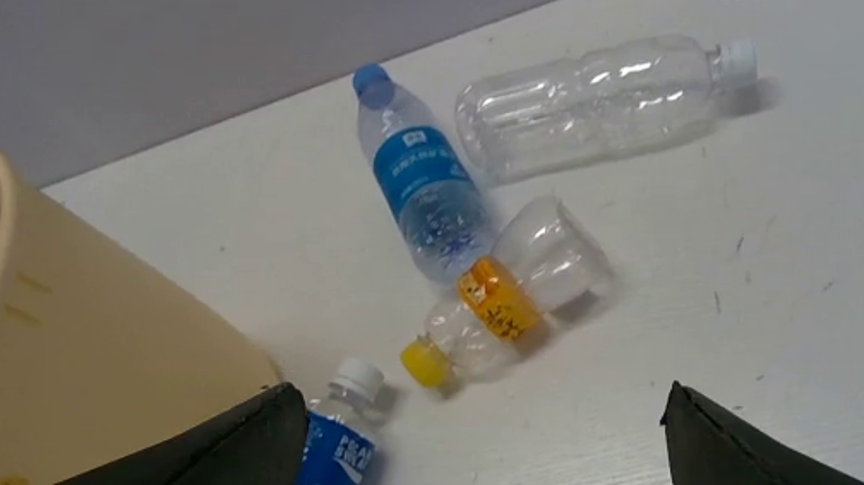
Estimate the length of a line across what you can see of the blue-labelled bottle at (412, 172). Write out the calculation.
Actual size ≈ 5.9 cm
Opposite edges: (380, 188), (455, 153)
Size in pixels = √((455 - 380)² + (188 - 153)²) = 83 px
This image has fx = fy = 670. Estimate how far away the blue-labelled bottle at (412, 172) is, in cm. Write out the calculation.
Depth = focal length × actual size / size in pixels = 670 × 5.9 / 83 = 47.6 cm
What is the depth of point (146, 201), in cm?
67.0
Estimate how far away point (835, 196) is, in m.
0.420
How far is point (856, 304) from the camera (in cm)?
38.6
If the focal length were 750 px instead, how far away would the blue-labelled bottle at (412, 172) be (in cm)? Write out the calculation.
Depth = focal length × actual size / size in pixels = 750 × 5.9 / 83 = 53.3 cm
